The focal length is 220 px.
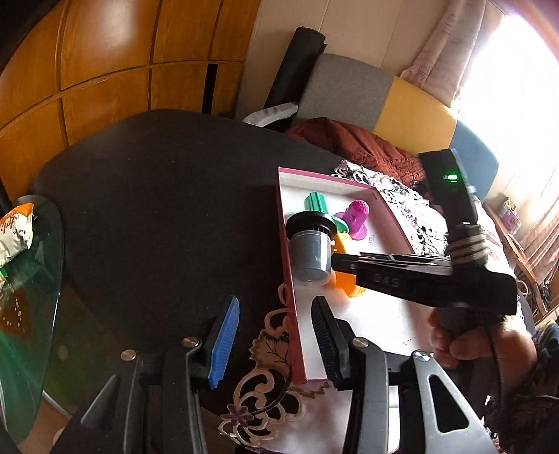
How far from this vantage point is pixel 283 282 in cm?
22.5

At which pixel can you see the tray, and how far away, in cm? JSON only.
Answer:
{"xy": [285, 265], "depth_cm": 21.5}

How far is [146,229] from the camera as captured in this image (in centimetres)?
23.2

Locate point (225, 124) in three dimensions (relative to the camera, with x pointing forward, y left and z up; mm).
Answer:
(500, 132, 320)

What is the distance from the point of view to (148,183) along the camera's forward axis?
288 millimetres

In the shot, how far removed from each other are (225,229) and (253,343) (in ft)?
0.46

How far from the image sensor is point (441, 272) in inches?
3.81

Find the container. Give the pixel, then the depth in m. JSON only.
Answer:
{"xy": [311, 248], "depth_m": 0.204}

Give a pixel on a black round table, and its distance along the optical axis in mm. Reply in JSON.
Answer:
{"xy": [157, 196], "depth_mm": 274}

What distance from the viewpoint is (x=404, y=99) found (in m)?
0.69

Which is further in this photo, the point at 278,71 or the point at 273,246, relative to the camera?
the point at 278,71

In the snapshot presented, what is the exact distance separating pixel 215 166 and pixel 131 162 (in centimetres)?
17.0

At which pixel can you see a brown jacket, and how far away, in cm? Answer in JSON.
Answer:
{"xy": [356, 147], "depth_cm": 66.5}

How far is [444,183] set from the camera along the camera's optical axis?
99 millimetres

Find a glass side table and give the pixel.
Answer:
[28, 279]

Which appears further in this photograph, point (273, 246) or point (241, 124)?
point (241, 124)

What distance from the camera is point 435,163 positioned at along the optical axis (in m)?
0.10

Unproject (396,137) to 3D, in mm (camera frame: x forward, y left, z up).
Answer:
(788, -560, 496)

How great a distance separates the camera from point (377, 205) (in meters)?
0.34

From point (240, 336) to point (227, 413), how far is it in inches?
2.88

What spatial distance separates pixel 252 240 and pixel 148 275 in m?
0.13

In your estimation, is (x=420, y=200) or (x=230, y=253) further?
(x=420, y=200)
